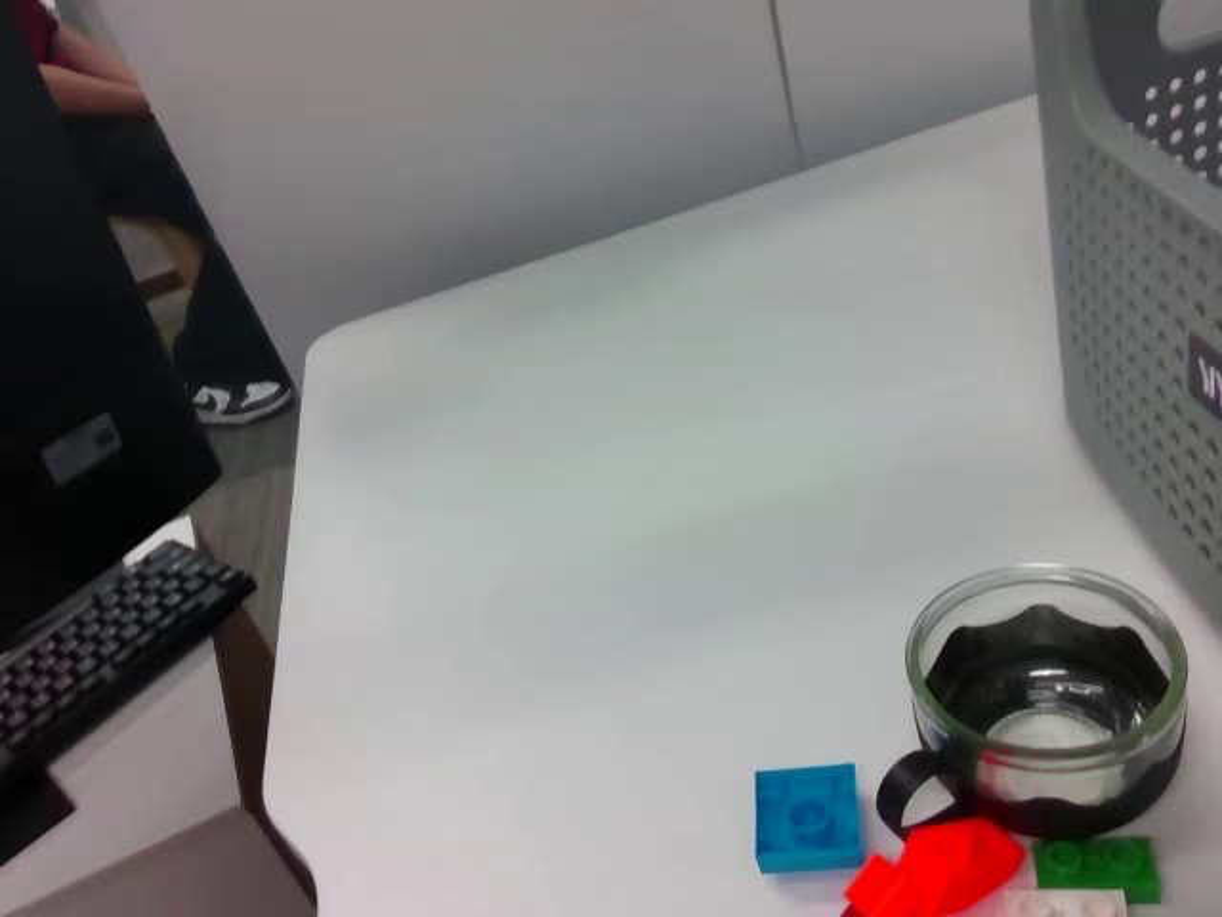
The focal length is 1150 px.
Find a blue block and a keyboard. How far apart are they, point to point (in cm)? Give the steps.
Blue block: pixel (806, 820), depth ≈ 35.5 cm
Keyboard: pixel (96, 652), depth ≈ 82.7 cm
Difference in the image plane ≈ 42.9 cm
Depth difference = 82.7 − 35.5 = 47.2 cm
Distance = √(difference in the image plane² + depth difference²) = √(42.9² + 47.2²) = 63.8 cm
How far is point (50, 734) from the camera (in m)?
0.773
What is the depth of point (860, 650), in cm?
41.5
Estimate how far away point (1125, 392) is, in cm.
39.9
